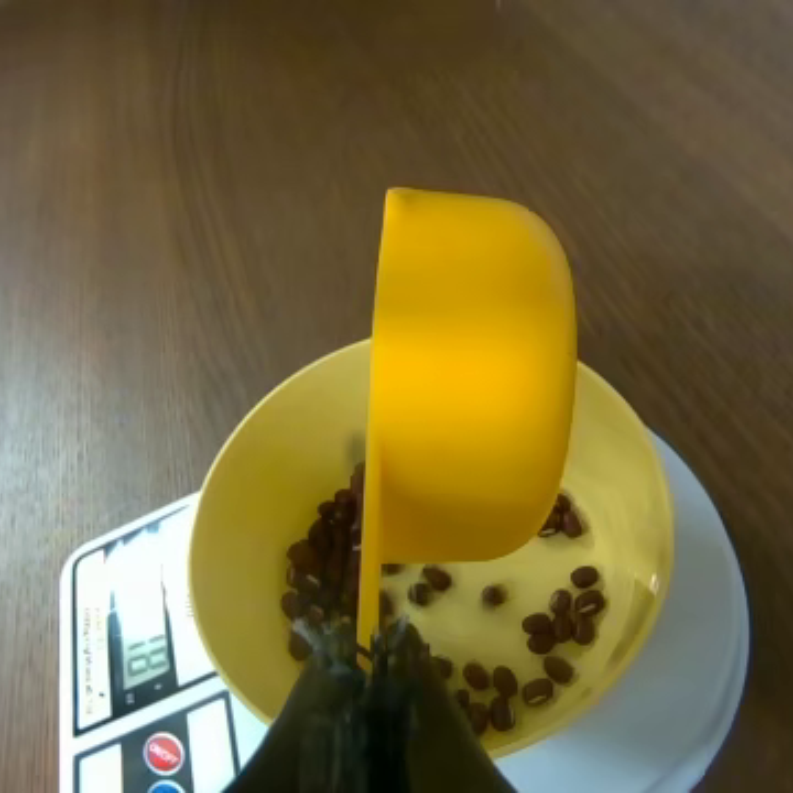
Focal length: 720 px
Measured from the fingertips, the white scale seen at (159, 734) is 161mm away.
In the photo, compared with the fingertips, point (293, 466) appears higher.
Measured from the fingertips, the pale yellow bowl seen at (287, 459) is 124mm away.
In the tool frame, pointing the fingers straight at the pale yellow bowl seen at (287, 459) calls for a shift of 29mm to the left and 36mm down.
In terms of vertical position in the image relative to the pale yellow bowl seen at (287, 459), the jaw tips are further down.
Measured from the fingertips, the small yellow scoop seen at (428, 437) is 30mm away.
